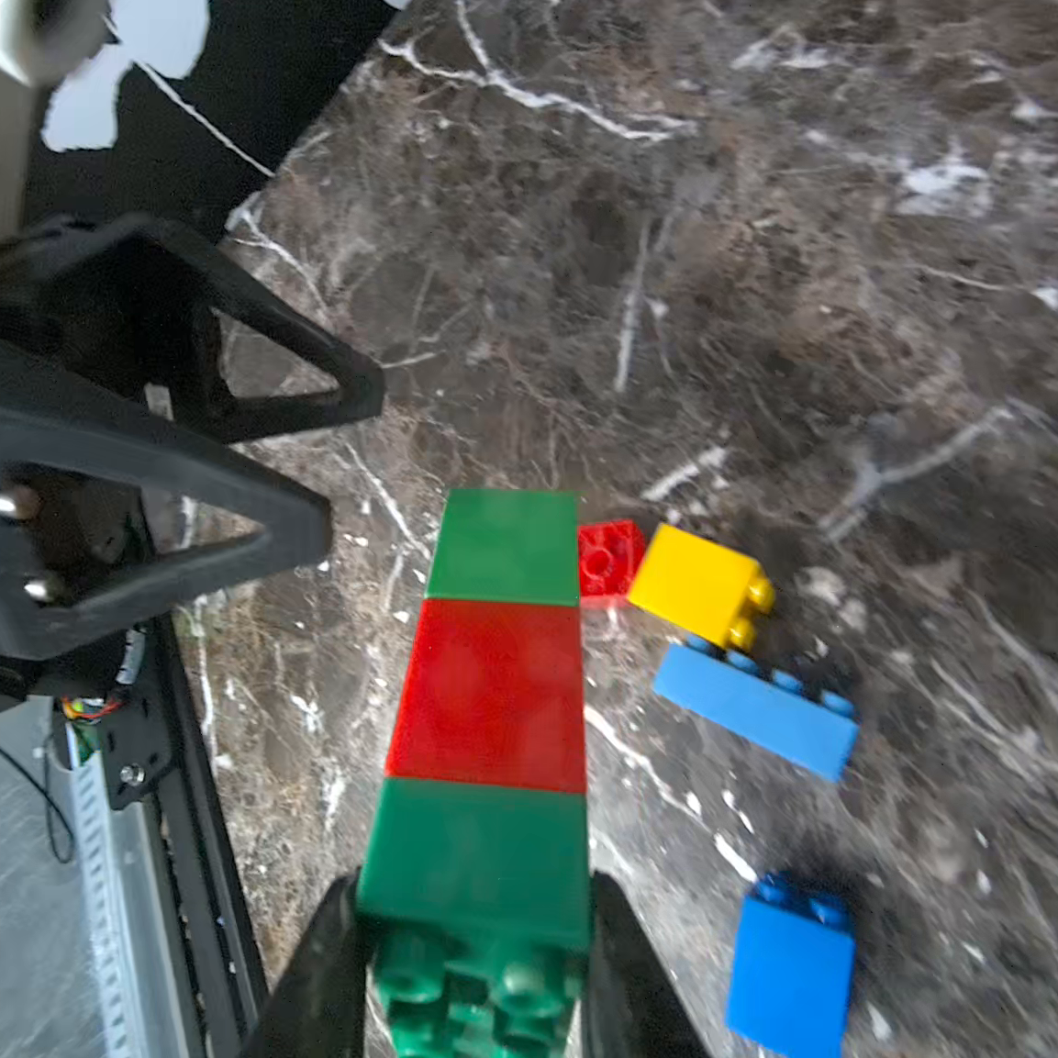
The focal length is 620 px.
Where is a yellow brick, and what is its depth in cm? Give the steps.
Location: (706, 588)
Opposite edges: (686, 630), (723, 547)
Apparent span = sqrt((723 - 686)^2 + (630 - 547)^2) = 91 px
Physical span: about 3.2 cm
Depth = focal length * physical span / apparent span = 620 * 3.2 / 91 = 21.8 cm
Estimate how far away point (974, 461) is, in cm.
22.3
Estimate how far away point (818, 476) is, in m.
0.248
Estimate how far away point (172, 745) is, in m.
0.400
